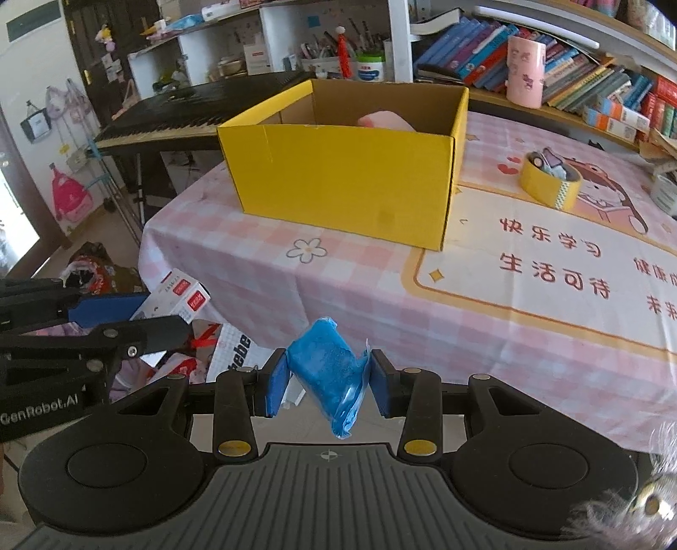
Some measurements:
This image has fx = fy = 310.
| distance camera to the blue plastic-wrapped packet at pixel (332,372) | 125 mm |
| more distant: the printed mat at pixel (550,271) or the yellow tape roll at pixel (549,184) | The yellow tape roll |
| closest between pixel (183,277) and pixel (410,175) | Pixel (183,277) |
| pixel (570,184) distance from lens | 290 mm |
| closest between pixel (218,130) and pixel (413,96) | Pixel (218,130) |
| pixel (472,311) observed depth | 239 mm |
